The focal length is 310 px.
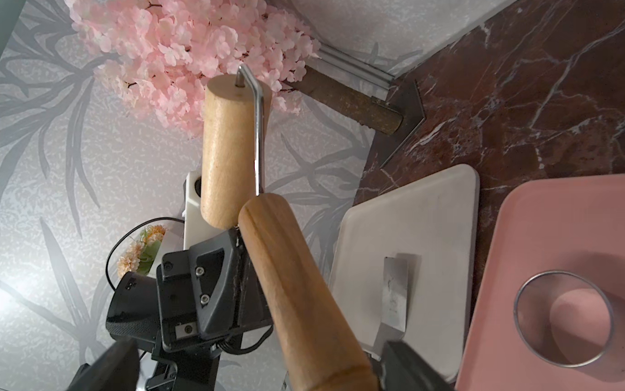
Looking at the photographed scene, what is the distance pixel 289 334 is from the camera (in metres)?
0.11

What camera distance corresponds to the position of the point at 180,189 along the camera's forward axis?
2.429ft

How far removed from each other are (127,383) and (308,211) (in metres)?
0.77

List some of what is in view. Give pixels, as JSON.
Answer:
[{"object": "clear glass cup", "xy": [564, 317]}]

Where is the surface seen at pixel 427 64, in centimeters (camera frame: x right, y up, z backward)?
(23.5, 26.2, -69.5)

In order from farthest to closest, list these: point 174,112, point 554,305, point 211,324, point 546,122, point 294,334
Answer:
point 174,112
point 546,122
point 554,305
point 211,324
point 294,334

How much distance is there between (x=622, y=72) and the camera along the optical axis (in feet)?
1.15

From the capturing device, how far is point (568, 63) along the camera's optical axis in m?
0.41

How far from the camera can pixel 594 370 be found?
279 mm

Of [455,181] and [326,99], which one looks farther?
[326,99]

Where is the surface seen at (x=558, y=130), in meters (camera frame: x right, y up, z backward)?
(0.263, 0.068, -0.390)

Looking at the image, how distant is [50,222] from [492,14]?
3.264 ft

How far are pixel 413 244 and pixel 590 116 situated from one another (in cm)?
26.0

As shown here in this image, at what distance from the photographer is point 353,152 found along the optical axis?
2.893 ft

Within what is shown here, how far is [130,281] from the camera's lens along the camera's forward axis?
0.29 m

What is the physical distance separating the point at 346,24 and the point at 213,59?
0.37 metres

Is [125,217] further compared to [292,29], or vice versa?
[125,217]

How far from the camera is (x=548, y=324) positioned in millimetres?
335
